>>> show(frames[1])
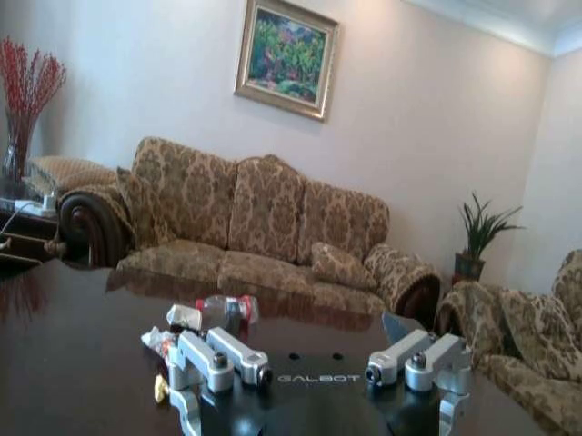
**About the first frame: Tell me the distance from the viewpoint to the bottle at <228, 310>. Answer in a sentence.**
The range from the camera to the bottle at <228, 310> is 1.1 metres.

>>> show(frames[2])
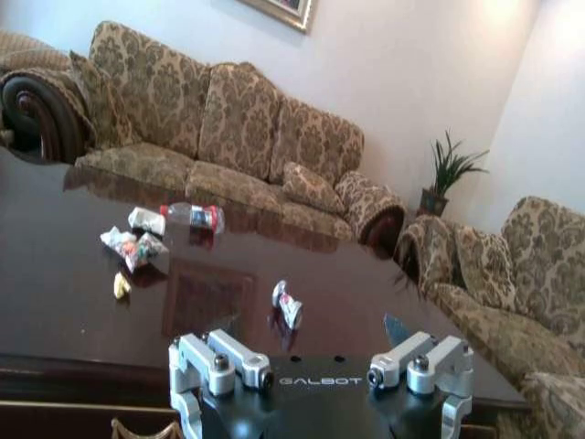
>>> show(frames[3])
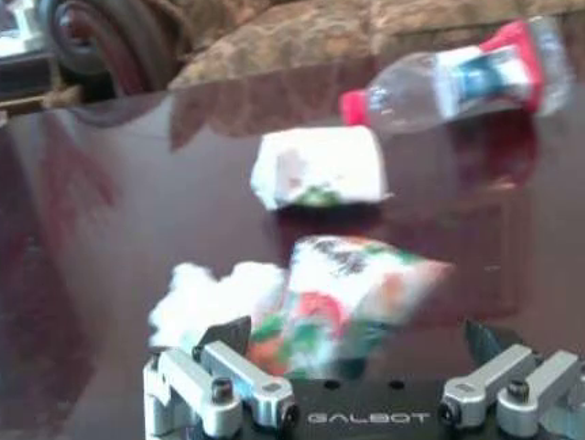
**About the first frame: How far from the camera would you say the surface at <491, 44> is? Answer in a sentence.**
The depth of the surface at <491, 44> is 3.0 metres.

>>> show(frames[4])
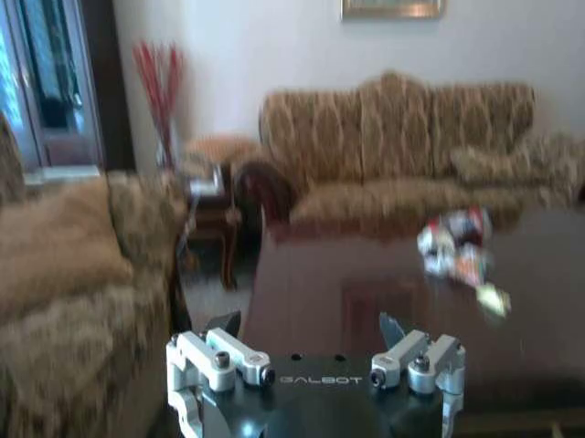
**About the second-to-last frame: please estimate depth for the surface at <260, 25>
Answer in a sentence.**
The distance from the camera to the surface at <260, 25> is 1.3 metres.

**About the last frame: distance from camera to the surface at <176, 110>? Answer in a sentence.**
The surface at <176, 110> sits 2.6 metres from the camera.

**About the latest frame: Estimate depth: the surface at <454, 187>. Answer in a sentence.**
Along the camera's viewing axis, the surface at <454, 187> is 2.0 metres out.

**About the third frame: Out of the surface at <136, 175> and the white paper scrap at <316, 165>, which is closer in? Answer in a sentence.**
Weighing the surface at <136, 175> against the white paper scrap at <316, 165> for camera distance, the nearer is the white paper scrap at <316, 165>.

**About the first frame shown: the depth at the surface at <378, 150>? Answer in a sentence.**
Looking through the camera, the surface at <378, 150> is about 2.9 metres away.

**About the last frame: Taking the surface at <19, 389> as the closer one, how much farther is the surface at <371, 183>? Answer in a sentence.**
The range offset of the surface at <371, 183> beyond the surface at <19, 389> is 1.7 metres.

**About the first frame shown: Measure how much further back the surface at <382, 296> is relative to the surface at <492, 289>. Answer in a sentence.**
The depth of the surface at <382, 296> exceeds that of the surface at <492, 289> by 0.3 metres.

